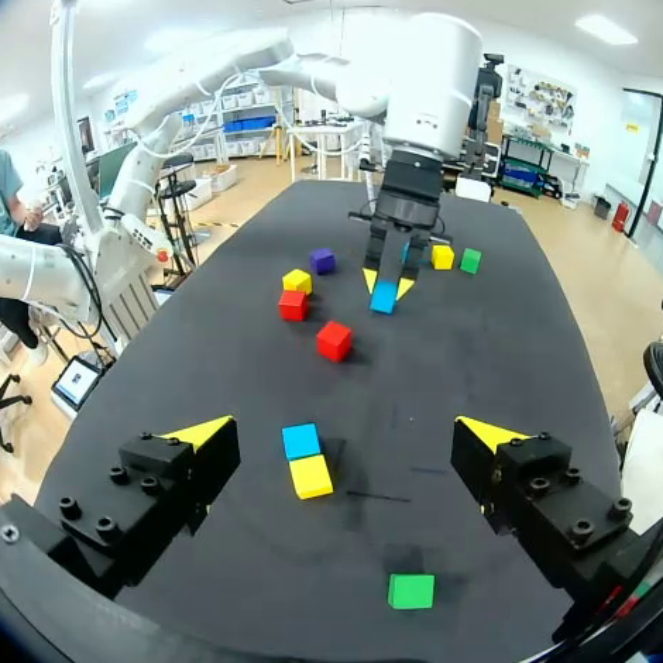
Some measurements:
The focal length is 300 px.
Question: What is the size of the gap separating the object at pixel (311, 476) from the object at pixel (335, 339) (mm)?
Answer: 128

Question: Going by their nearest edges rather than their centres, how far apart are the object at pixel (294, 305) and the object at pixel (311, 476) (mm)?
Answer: 198

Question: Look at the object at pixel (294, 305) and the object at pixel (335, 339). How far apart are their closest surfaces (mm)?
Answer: 50

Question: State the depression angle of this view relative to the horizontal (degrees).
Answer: 46

